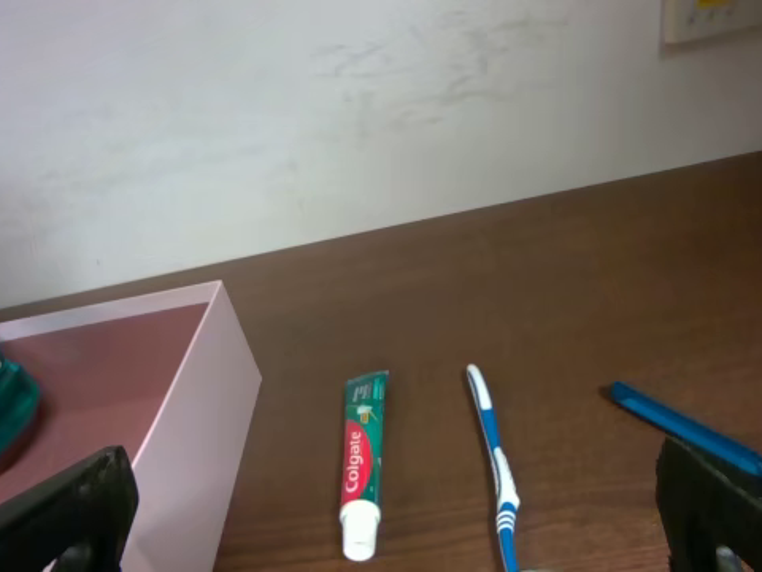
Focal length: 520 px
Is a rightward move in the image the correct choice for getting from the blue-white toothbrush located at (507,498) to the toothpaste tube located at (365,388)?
No

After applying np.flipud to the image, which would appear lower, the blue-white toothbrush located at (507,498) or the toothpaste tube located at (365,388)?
The toothpaste tube

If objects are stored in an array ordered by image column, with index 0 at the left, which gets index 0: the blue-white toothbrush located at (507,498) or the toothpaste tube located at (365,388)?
The toothpaste tube

